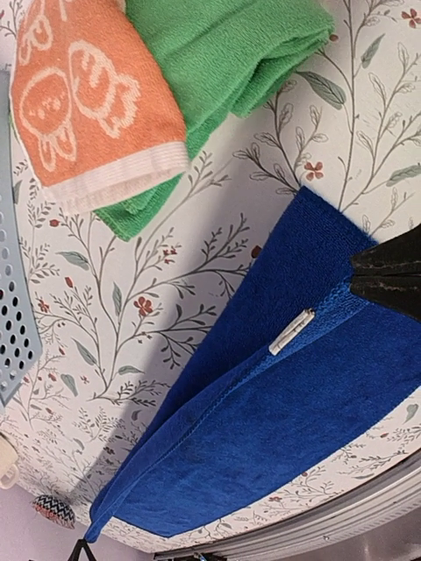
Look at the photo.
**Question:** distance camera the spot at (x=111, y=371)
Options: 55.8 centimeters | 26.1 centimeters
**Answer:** 26.1 centimeters

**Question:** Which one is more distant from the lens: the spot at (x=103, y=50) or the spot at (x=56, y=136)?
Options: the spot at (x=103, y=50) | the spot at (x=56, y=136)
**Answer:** the spot at (x=56, y=136)

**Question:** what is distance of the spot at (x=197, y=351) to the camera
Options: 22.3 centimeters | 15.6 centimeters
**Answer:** 22.3 centimeters

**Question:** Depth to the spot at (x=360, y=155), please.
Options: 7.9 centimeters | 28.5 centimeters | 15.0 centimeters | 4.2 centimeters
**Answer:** 15.0 centimeters

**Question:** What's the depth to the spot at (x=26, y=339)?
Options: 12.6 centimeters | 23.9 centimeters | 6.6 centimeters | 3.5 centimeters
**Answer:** 23.9 centimeters

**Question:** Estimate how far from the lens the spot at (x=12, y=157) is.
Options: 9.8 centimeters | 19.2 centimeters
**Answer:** 19.2 centimeters

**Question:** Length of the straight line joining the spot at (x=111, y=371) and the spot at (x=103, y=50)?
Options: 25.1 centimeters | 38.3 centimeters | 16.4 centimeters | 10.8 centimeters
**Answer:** 25.1 centimeters

